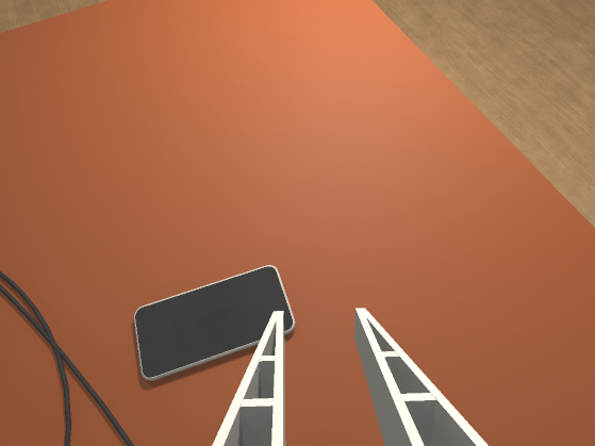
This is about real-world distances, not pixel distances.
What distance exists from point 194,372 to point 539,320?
322mm

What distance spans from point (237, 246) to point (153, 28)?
40.6 centimetres

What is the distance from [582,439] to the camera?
301 mm

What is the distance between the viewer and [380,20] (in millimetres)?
560

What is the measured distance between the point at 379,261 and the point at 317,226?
0.075m

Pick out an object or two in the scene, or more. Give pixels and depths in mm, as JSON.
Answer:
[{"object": "phone", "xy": [209, 321], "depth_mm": 344}]

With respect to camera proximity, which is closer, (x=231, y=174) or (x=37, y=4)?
(x=231, y=174)

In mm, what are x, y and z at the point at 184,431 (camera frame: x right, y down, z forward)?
(-97, 178, 308)

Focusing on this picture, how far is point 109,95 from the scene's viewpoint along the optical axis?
1.649 feet

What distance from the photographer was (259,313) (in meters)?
0.347

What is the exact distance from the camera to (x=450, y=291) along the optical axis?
36.1cm

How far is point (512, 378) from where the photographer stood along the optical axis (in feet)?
1.060

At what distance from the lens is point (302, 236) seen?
393 mm

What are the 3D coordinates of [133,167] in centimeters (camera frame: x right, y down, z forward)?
(-20.0, -6.7, 44.3)

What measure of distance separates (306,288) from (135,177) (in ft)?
0.806

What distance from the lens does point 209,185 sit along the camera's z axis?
427mm
